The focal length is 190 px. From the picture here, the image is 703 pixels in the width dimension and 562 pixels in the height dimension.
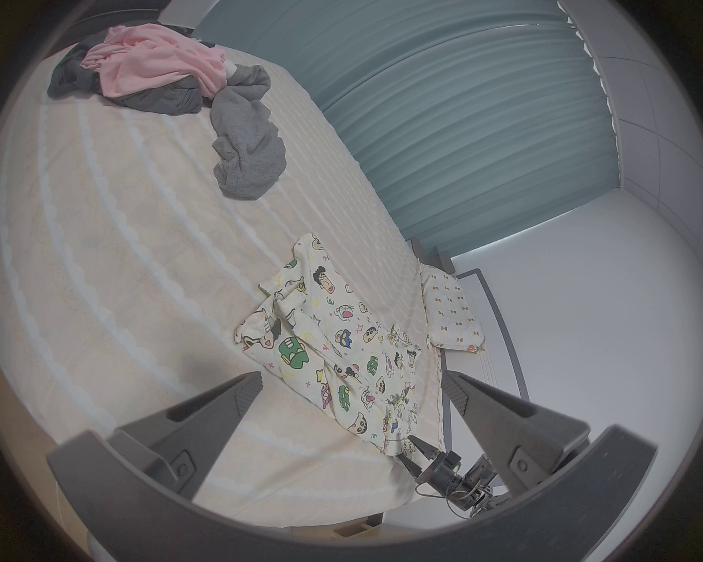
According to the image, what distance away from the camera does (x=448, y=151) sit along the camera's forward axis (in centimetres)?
114.2

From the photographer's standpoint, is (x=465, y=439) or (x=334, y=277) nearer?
(x=334, y=277)

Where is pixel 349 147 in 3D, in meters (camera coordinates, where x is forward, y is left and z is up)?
(1.257, 0.001, 1.010)

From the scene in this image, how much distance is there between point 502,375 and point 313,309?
44.25 inches

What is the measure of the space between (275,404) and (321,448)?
10.9 cm

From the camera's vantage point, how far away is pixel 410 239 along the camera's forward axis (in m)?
1.745

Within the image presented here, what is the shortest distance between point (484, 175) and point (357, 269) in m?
1.450

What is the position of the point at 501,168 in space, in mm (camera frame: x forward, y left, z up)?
(1105, -1194, 884)

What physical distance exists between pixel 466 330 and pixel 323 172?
1.102m

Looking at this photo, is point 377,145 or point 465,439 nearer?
point 465,439

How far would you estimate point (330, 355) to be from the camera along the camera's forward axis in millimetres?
292

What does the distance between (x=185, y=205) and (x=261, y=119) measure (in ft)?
0.821

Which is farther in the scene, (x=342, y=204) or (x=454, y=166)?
(x=454, y=166)

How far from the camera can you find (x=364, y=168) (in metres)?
1.358

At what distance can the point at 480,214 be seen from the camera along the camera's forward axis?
4.641 feet

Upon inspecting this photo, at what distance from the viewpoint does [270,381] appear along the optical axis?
0.222 meters

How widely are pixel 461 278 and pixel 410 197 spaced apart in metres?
0.794

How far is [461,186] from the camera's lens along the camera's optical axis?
1.292 meters

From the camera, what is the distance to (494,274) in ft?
4.267

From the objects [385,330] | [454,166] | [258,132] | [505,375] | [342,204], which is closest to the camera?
[258,132]

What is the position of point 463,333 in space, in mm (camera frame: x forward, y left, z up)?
(985, -660, -303)

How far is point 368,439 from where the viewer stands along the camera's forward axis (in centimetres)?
31.8

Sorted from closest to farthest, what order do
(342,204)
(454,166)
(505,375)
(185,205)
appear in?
(185,205), (342,204), (505,375), (454,166)
